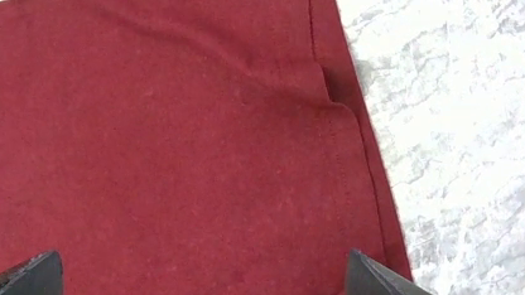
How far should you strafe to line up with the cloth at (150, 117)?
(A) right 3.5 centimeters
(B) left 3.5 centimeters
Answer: B
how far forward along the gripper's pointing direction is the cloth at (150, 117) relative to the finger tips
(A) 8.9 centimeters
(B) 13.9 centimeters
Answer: B
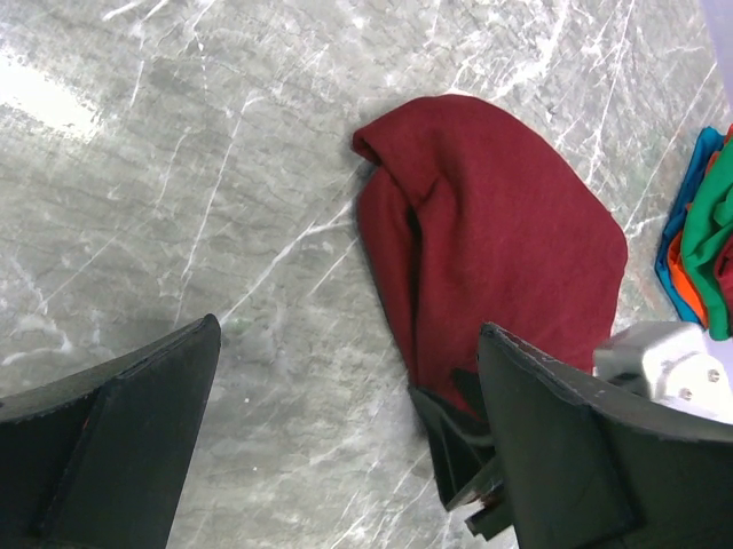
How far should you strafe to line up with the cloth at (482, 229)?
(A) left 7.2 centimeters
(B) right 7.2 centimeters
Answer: B
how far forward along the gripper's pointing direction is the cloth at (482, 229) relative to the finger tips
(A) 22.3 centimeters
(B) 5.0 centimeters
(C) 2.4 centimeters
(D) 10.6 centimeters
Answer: D
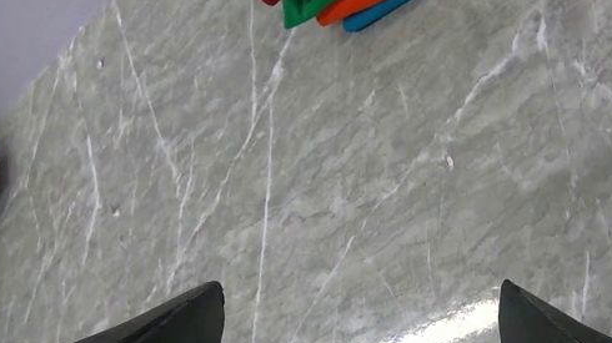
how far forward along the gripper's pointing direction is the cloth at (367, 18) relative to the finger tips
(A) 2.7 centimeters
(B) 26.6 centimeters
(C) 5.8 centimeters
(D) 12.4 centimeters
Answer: B
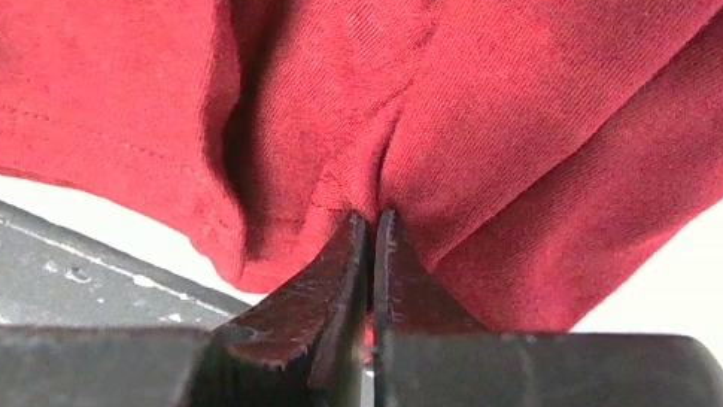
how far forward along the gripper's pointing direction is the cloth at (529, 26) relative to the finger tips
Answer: 0.5 centimeters
